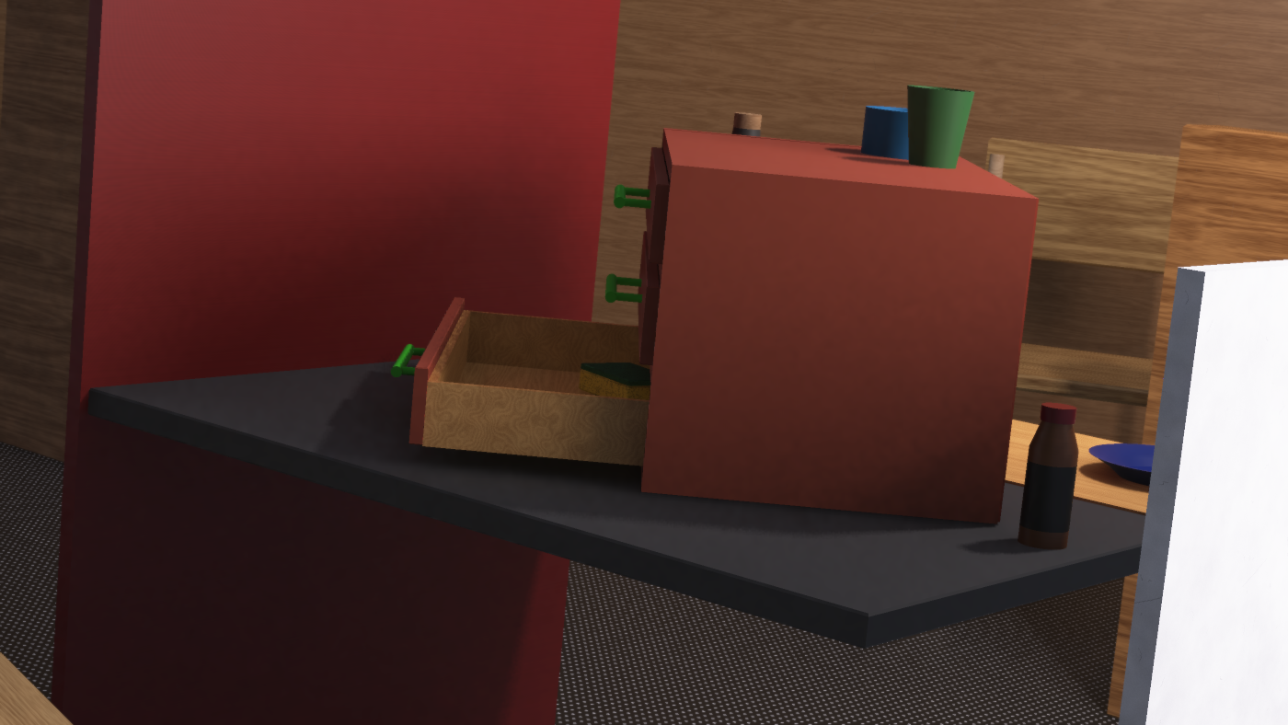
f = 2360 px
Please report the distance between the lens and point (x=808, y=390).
2.07 metres
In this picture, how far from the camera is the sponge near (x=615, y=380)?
2.39 metres
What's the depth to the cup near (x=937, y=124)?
2.31 metres
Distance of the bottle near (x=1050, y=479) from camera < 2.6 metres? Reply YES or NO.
YES
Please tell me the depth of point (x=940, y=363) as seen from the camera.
2.07 metres
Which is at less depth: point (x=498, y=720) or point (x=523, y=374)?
point (x=523, y=374)
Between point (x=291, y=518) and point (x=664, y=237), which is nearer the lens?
point (x=664, y=237)
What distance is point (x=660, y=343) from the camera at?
2.06 metres
